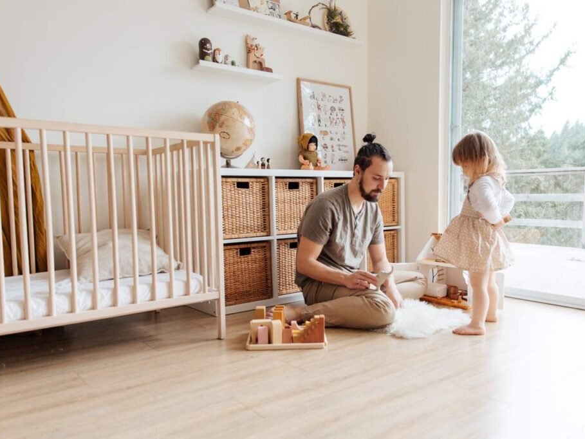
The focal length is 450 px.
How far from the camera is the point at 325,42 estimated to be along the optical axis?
316 centimetres

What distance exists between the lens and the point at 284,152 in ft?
9.79

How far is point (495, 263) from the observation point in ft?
6.27

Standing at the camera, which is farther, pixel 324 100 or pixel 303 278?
pixel 324 100

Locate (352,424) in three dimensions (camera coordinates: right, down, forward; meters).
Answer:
(0.15, 0.50, 1.11)

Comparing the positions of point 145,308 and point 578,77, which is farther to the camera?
point 578,77

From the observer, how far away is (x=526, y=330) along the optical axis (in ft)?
6.24

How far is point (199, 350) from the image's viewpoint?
5.70 ft

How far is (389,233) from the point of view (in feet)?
9.81

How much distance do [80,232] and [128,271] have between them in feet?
1.75

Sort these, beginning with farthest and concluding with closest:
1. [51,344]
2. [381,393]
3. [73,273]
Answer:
[51,344]
[73,273]
[381,393]

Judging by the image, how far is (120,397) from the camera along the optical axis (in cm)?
132

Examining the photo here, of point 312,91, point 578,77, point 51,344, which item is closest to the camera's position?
point 51,344

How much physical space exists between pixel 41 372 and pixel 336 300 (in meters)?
1.12

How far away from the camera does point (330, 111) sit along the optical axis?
124 inches

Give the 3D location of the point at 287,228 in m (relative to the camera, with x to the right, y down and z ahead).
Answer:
(-0.03, 0.05, 2.53)

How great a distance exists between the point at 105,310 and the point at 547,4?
2.68 metres

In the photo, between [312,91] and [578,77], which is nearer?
[578,77]

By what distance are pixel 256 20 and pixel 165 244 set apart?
153 centimetres

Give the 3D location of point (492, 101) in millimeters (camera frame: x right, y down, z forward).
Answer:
(1205, -711, 2695)

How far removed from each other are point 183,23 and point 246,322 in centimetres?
170

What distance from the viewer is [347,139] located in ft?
10.6

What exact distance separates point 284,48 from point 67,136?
184 cm
